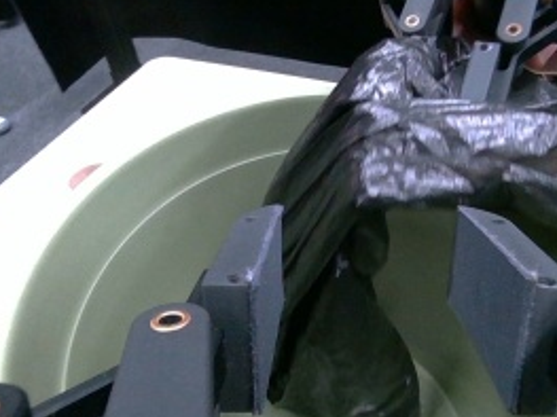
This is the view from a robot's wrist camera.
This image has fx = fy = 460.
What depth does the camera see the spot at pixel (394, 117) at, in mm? 144 millimeters
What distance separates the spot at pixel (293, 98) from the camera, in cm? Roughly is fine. 22 centimeters
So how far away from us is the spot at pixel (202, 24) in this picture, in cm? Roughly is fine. 153 centimeters
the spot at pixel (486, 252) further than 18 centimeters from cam no
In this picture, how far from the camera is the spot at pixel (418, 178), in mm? 137 millimeters
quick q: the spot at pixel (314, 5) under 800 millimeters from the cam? no
